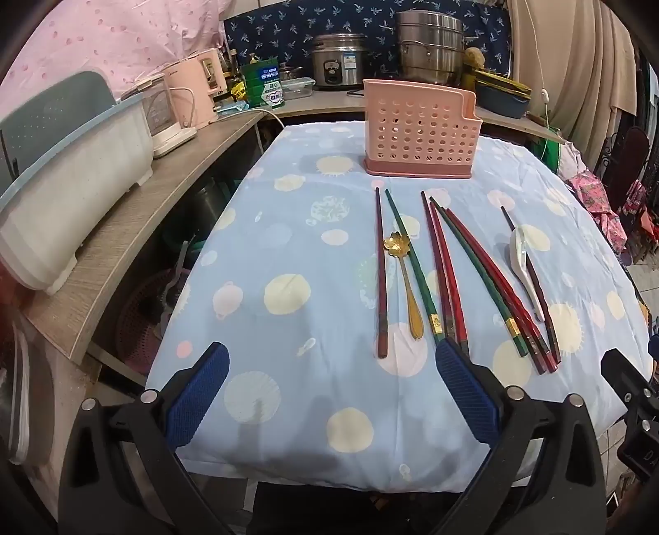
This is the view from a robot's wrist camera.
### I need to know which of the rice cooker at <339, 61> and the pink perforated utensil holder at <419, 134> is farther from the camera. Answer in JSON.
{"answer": "rice cooker"}

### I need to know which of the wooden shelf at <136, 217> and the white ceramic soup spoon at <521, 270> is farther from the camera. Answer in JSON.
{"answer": "wooden shelf"}

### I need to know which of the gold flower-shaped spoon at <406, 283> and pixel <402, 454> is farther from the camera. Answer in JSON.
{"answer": "gold flower-shaped spoon at <406, 283>"}

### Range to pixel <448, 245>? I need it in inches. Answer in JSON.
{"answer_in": 10.5}

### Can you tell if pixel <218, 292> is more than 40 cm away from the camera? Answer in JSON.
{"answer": false}

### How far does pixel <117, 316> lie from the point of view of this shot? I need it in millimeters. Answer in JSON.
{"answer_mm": 466}

